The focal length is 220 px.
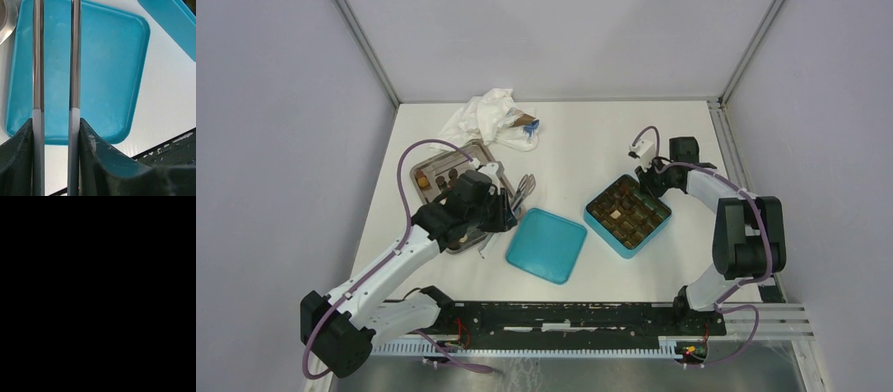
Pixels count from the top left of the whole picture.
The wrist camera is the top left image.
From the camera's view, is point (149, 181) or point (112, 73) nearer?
point (149, 181)

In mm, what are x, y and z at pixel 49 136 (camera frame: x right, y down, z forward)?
(-64, 51, 291)

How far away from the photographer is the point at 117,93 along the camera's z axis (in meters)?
0.332

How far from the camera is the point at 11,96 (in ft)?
0.829

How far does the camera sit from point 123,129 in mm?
352

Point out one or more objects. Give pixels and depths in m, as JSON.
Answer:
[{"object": "teal lid", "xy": [95, 61], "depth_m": 0.304}]

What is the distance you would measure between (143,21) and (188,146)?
9.64 inches

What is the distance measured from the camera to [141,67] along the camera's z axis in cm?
34.2

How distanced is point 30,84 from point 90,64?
0.280 feet

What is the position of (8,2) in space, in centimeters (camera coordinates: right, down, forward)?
(-9.6, -10.3, 22.7)

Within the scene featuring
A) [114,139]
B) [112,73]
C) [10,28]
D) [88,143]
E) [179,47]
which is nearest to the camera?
[88,143]

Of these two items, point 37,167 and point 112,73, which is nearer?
point 37,167

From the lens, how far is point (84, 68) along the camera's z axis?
0.297 meters

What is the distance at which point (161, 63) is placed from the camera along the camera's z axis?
36.6cm

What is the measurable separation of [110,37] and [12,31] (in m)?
0.131

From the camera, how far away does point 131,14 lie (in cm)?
31.6

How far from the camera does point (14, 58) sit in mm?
245

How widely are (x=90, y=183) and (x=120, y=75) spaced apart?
0.855ft
